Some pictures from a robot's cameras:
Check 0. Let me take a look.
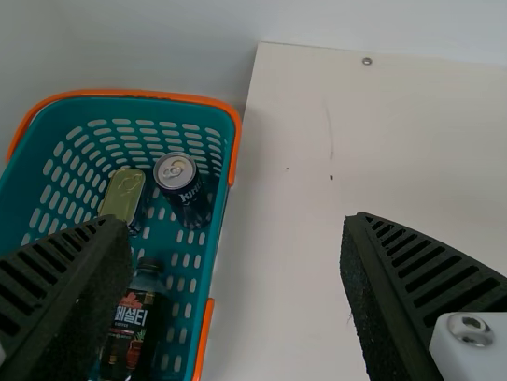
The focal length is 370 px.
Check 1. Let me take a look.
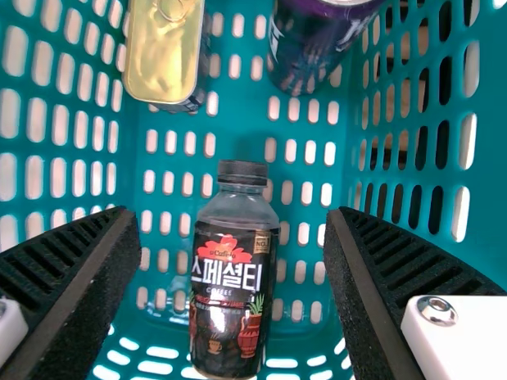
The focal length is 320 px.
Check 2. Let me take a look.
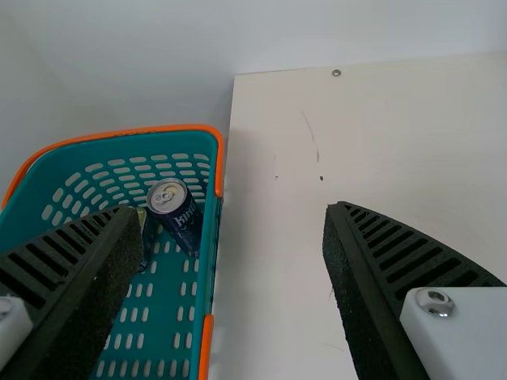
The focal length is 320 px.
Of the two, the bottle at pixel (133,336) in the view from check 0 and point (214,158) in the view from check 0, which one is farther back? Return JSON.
{"value": "point (214,158) in the view from check 0"}
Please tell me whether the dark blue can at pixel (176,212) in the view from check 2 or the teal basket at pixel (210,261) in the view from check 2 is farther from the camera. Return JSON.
{"value": "dark blue can"}
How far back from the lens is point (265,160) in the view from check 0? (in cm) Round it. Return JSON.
{"value_cm": 49}
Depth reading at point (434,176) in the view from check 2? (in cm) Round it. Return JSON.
{"value_cm": 39}
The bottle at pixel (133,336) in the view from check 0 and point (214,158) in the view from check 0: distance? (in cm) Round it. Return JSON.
{"value_cm": 27}
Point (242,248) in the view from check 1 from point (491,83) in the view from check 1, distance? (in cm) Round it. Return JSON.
{"value_cm": 17}
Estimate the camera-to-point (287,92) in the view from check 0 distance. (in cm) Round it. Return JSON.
{"value_cm": 53}
